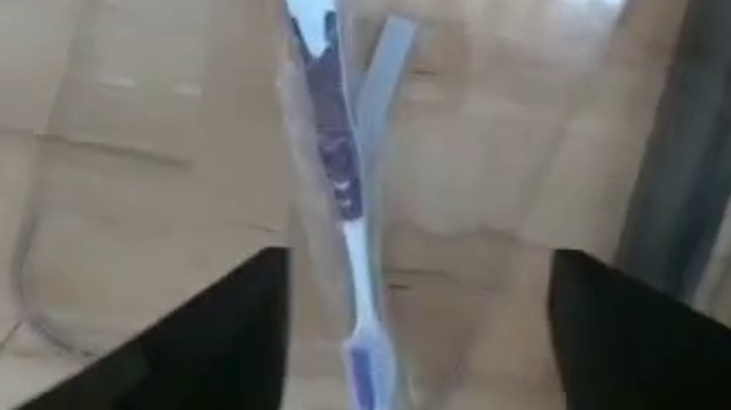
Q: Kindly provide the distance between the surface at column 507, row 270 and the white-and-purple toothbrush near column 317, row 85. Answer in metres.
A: In the real scene, the surface at column 507, row 270 and the white-and-purple toothbrush near column 317, row 85 are separated by 0.085 m, point to point.
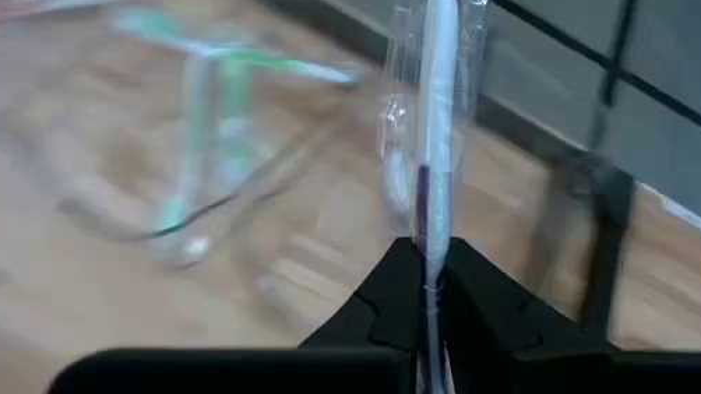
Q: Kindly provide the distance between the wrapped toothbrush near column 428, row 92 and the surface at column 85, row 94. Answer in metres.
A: In the real scene, the wrapped toothbrush near column 428, row 92 and the surface at column 85, row 94 are separated by 0.331 m, point to point.
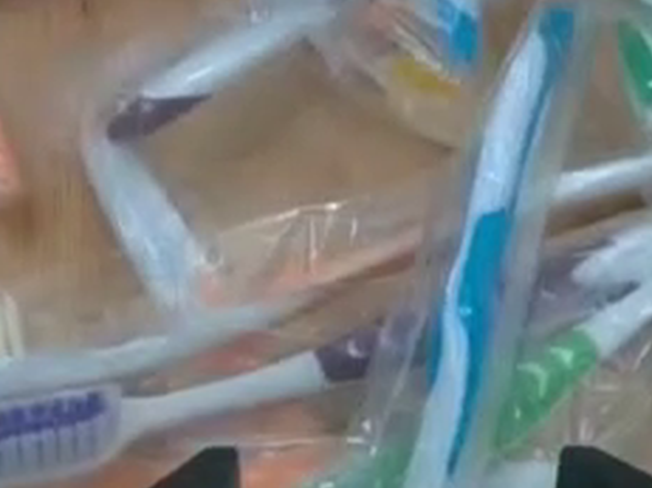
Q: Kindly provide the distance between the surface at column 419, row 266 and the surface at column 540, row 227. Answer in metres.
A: In the real scene, the surface at column 419, row 266 and the surface at column 540, row 227 are separated by 0.024 m, point to point.
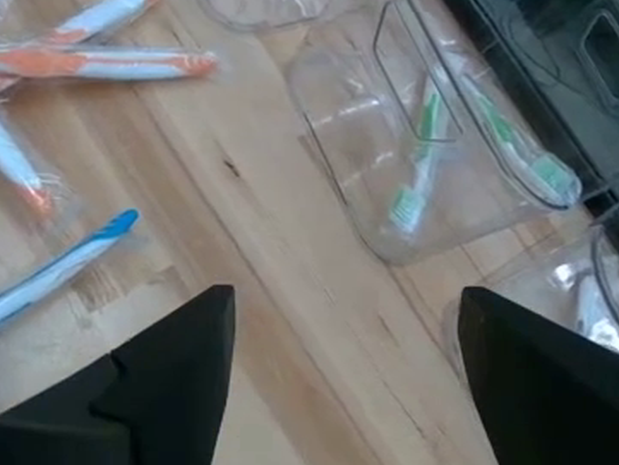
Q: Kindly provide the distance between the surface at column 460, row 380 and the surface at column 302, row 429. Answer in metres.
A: In the real scene, the surface at column 460, row 380 and the surface at column 302, row 429 are separated by 0.113 m, point to point.
